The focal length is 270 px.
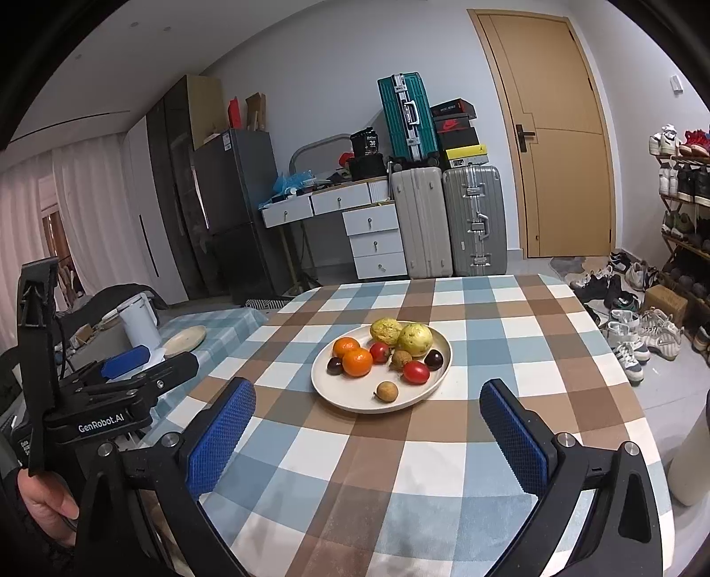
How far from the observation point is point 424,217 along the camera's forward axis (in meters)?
1.56

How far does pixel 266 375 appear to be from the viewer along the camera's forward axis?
1.411 feet

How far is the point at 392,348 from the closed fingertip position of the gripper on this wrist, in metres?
0.30

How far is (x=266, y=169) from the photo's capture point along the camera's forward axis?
6.479ft

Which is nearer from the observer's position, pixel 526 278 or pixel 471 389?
pixel 471 389

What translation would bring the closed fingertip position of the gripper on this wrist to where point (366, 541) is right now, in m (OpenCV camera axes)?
(-0.002, 0.164, 0.040)

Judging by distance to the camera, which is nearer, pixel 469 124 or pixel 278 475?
pixel 278 475

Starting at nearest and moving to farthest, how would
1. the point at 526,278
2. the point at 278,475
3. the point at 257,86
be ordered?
1. the point at 278,475
2. the point at 526,278
3. the point at 257,86

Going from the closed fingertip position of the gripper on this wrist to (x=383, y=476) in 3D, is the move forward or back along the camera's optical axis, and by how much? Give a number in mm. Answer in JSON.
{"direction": "forward", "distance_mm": 103}

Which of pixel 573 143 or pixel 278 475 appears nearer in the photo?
pixel 278 475

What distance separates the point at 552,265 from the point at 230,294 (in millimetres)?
2758

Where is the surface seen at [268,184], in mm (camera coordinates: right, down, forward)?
(-825, -1027, 2005)

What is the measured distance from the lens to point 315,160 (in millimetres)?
1997

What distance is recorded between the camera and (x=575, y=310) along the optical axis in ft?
1.31

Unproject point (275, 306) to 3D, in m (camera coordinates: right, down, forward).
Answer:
(-0.703, -0.010, 2.012)

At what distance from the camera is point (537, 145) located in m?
1.50

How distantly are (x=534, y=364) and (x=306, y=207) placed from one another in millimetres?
1699

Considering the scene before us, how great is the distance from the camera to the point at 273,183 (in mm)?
2065

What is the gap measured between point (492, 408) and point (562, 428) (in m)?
0.22

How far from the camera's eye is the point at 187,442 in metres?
0.06

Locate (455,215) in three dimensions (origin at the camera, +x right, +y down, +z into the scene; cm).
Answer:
(52.0, -54.4, 149.4)

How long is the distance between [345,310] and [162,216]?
2.81 metres

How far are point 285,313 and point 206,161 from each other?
1.96 m

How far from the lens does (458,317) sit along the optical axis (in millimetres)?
482

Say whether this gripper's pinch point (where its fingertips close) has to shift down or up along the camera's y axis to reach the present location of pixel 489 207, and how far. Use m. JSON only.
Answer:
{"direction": "up", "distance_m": 0.614}

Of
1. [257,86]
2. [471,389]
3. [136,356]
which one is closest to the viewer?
[136,356]

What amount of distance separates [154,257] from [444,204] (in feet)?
10.26
